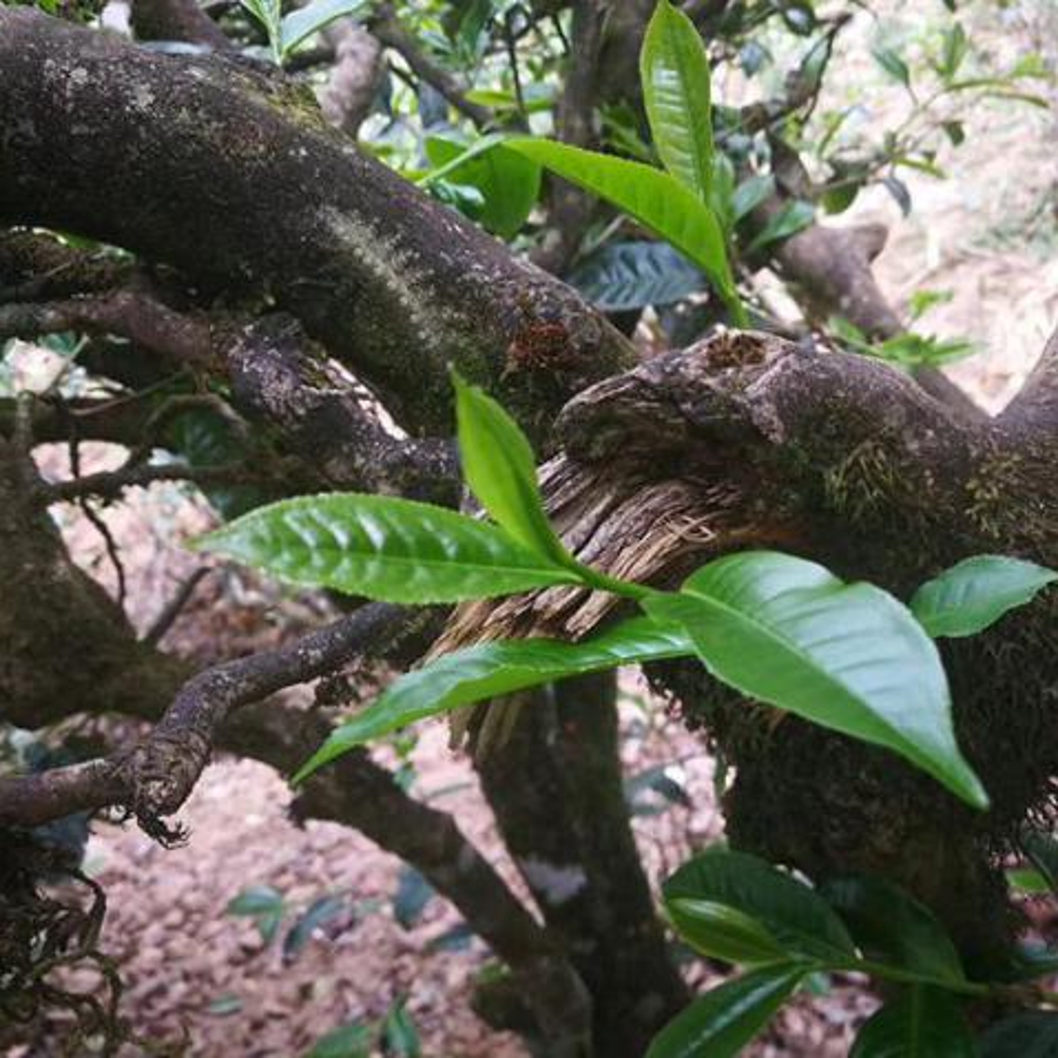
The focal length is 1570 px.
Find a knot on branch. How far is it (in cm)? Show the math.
Position in the image: (680, 401)
Edges: (561, 441), (813, 355)
Size in the image = sqrt((813 - 561)^2 + (441 - 355)^2) = 266 px
Real size: about 7.2 cm
Depth = focal length * real size / size in the image = 1570 * 7.2 / 266 = 42.5 cm
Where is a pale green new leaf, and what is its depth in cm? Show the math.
Position in the image: (496, 676)
Edges: (297, 773), (678, 631)
Size in the image = sqrt((678 - 297)^2 + (773 - 631)^2) = 407 px
Real size: about 9.3 cm
Depth = focal length * real size / size in the image = 1570 * 9.3 / 407 = 35.9 cm
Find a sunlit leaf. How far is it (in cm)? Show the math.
Position in the image: (386, 552)
Edges: (209, 534), (581, 578)
Size in the image = sqrt((581 - 209)^2 + (578 - 534)^2) = 375 px
Real size: about 8.3 cm
Depth = focal length * real size / size in the image = 1570 * 8.3 / 375 = 34.7 cm
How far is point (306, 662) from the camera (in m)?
0.433
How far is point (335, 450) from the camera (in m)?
0.483
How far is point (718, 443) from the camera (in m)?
0.434
